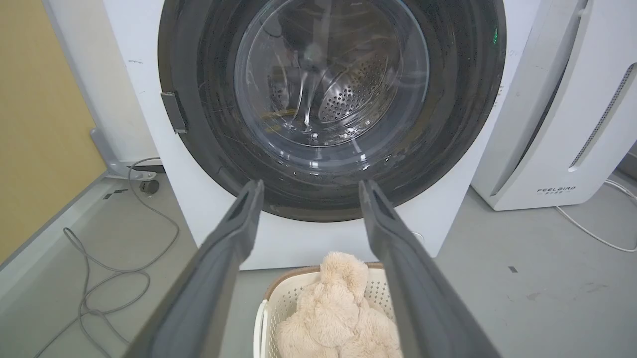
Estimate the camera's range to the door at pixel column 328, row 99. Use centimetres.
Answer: 43.5 centimetres
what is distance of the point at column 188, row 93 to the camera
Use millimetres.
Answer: 344 millimetres
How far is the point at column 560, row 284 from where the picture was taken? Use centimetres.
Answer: 59.4 centimetres
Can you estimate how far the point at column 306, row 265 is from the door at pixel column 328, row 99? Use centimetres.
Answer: 42.5 centimetres
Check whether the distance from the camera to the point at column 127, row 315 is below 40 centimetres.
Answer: No
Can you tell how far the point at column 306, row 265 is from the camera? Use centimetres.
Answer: 62.9 centimetres
